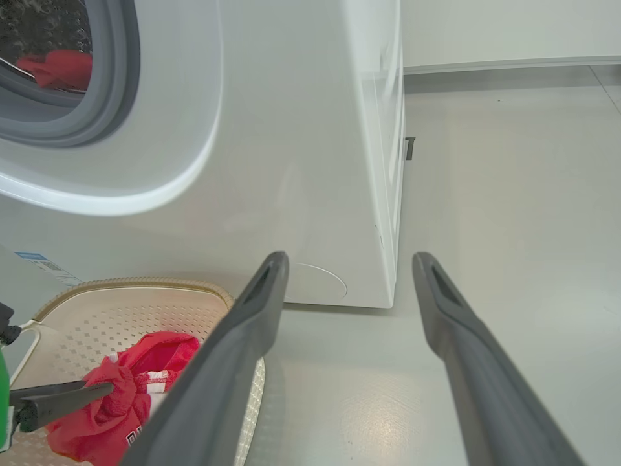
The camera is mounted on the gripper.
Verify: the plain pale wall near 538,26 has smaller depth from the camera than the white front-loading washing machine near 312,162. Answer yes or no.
No

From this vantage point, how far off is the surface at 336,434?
About 359 mm from the camera.

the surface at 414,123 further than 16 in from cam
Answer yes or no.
Yes

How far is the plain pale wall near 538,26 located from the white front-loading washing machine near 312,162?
It's about 676 mm.

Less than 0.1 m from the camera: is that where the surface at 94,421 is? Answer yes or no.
No

